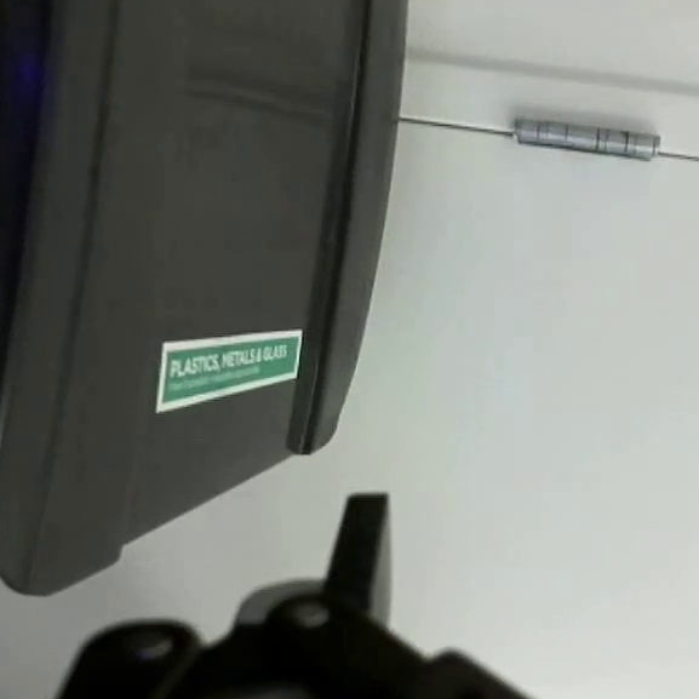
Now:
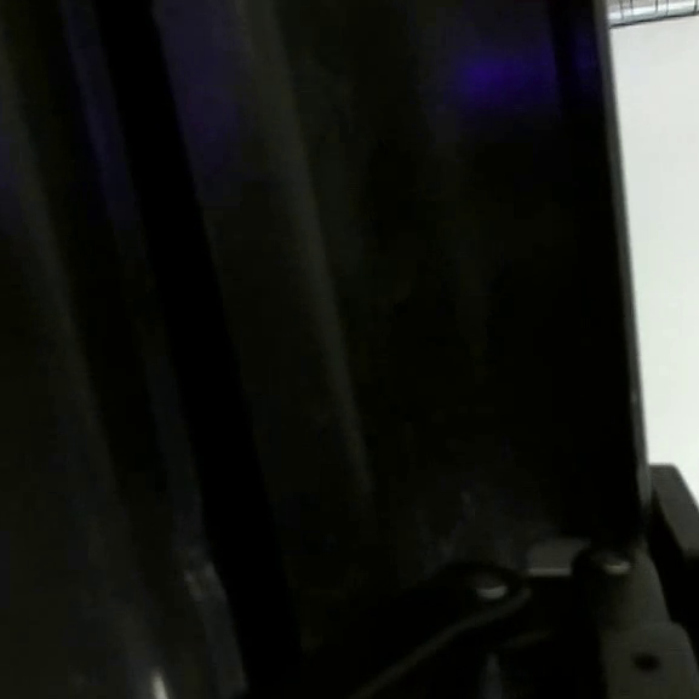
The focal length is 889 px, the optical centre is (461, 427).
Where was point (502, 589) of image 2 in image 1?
on the gripper
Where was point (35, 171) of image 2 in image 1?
out of view
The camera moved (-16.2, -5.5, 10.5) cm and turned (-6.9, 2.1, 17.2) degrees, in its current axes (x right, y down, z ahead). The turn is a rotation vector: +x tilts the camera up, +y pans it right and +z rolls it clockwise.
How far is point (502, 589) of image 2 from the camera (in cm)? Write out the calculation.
Match in image 1: it moves with the camera, so can't triangulate
Depth by eye ≈ 12.0 cm
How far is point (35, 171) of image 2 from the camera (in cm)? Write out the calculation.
Match in image 1: out of view, so can't triangulate
Depth by eye ≈ 11.5 cm
